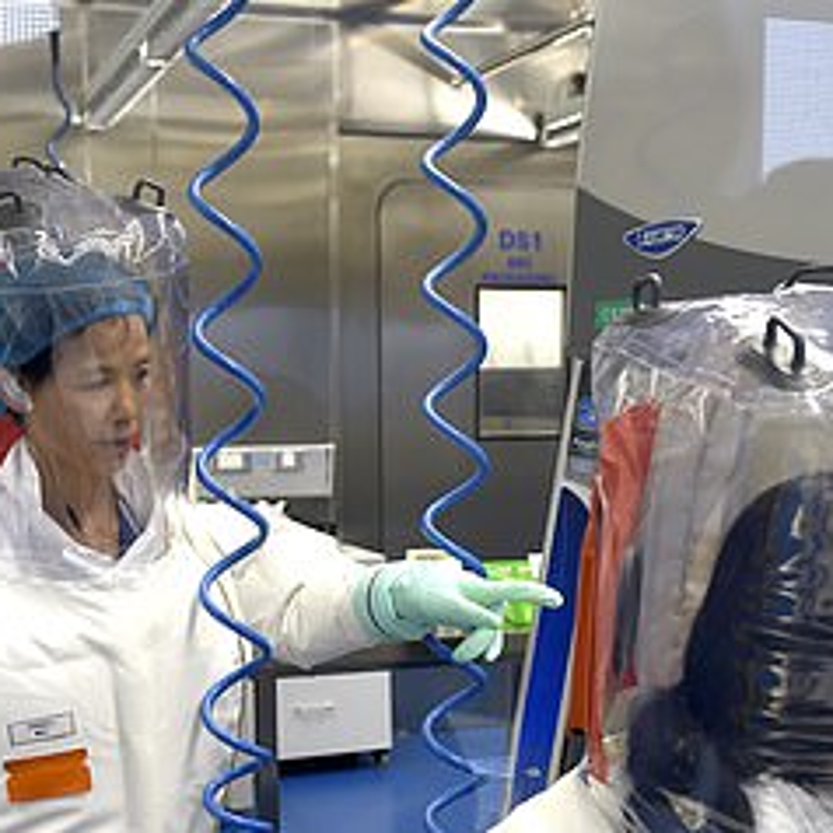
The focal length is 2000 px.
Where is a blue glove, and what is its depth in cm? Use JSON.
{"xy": [442, 603], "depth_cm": 199.3}
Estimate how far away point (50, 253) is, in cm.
203.9
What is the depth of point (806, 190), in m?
1.81
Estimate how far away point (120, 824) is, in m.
2.10
